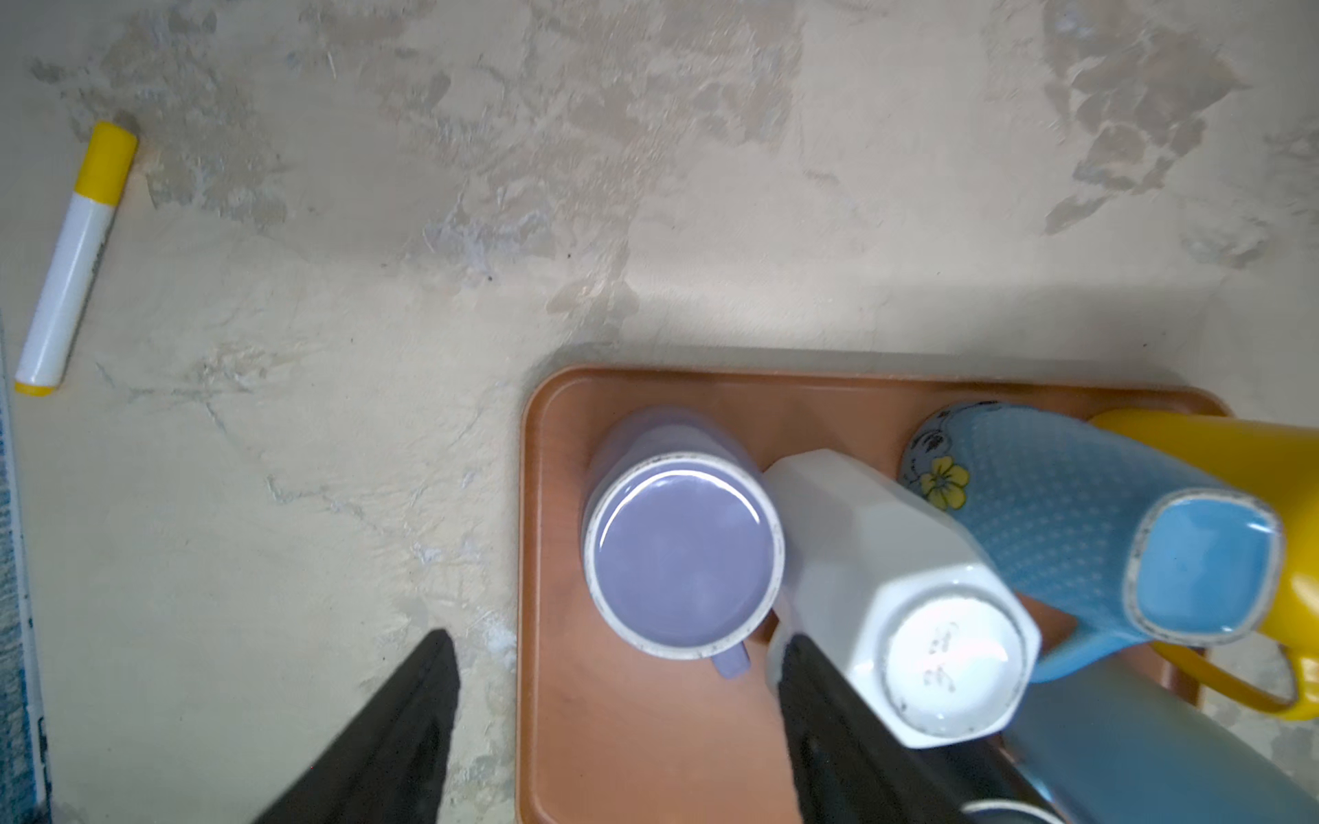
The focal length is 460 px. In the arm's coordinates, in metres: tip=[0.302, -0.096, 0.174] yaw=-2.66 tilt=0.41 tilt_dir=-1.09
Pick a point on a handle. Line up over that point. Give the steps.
Handle: at (1087, 645)
Where the gripper would land: (628, 535)
Gap right in the image: about 0.175 m
Gap up in the image: about -0.042 m
Image right, in the arm's axes = (cos(yaw), sin(yaw)) = (cos(-2.66), sin(-2.66)) = (-0.886, -0.463)
Image up, in the arm's axes = (-sin(yaw), cos(yaw)) = (0.463, -0.886)
Move = gap right * image right + gap up * image up = 0.175 * (-0.886, -0.463) + (-0.042) * (0.463, -0.886) = (-0.174, -0.044) m
Goal = tip + move = (0.302, -0.096) + (-0.174, -0.044) = (0.128, -0.140) m
Length of the move = sqrt((-0.174)^2 + (-0.044)^2) = 0.179 m
Lined up already (within 0.02 m)? 0.179 >= 0.02, so no
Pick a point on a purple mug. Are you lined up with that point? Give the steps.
Purple mug: at (680, 519)
Where the gripper would land: (628, 535)
Gap right in the image: about 0.018 m
Gap up in the image: about 0.005 m
Image right, in the arm's axes = (cos(yaw), sin(yaw)) = (cos(-2.66), sin(-2.66)) = (-0.886, -0.463)
Image up, in the arm's axes = (-sin(yaw), cos(yaw)) = (0.463, -0.886)
Move = gap right * image right + gap up * image up = 0.018 * (-0.886, -0.463) + 0.005 * (0.463, -0.886) = (-0.014, -0.013) m
Goal = tip + move = (0.302, -0.096) + (-0.014, -0.013) = (0.288, -0.109) m
Length of the move = sqrt((-0.014)^2 + (-0.013)^2) = 0.019 m
Lined up (within 0.02 m)? 0.019 < 0.02, so yes
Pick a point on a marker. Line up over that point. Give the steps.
Marker: at (98, 190)
Where the gripper would land: (628, 535)
Gap right in the image: about -0.268 m
Gap up in the image: about 0.142 m
Image right, in the arm's axes = (cos(yaw), sin(yaw)) = (cos(-2.66), sin(-2.66)) = (-0.886, -0.463)
Image up, in the arm's axes = (-sin(yaw), cos(yaw)) = (0.463, -0.886)
Move = gap right * image right + gap up * image up = -0.268 * (-0.886, -0.463) + 0.142 * (0.463, -0.886) = (0.303, -0.002) m
Goal = tip + move = (0.302, -0.096) + (0.303, -0.002) = (0.605, -0.098) m
Length of the move = sqrt(0.303^2 + (-0.002)^2) = 0.303 m
Lined up already (within 0.02 m)? 0.303 >= 0.02, so no
